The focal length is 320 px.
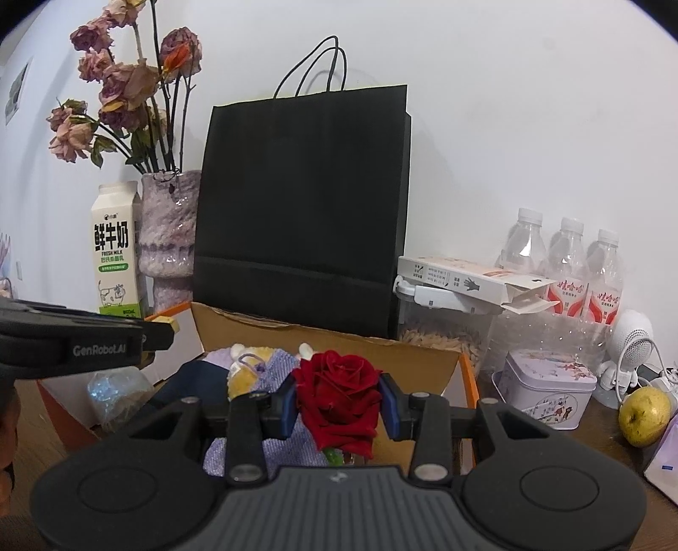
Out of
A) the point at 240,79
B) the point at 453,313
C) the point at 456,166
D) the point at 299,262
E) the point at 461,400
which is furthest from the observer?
the point at 240,79

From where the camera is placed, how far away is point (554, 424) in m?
0.27

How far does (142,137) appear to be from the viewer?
0.32 metres

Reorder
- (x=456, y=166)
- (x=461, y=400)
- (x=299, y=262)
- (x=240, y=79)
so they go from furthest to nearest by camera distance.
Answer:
1. (x=240, y=79)
2. (x=456, y=166)
3. (x=299, y=262)
4. (x=461, y=400)

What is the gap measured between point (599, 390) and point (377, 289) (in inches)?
13.98

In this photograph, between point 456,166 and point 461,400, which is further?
point 456,166

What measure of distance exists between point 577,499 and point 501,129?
0.42m

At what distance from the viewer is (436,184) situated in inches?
14.69

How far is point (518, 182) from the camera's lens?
13.28 inches

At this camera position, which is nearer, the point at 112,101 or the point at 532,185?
the point at 112,101

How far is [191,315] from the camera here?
0.36 metres

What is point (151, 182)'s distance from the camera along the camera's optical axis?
0.34 m

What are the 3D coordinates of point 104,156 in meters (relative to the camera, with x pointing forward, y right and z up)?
(0.524, -0.552, 0.349)

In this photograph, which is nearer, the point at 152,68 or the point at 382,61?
the point at 152,68

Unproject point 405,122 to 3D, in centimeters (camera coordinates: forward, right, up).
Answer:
(25.4, 6.1, 17.0)

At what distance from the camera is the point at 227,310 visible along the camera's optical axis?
35.4 centimetres

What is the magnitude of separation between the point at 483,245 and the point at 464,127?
0.16 metres

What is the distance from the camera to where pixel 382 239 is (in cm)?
29.3

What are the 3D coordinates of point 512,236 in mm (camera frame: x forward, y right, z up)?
(348, 217, 86)

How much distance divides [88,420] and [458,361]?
0.35 meters

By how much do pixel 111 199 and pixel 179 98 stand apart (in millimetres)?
237

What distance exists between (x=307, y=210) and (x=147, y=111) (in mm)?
262

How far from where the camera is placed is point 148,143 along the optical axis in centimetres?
33.4
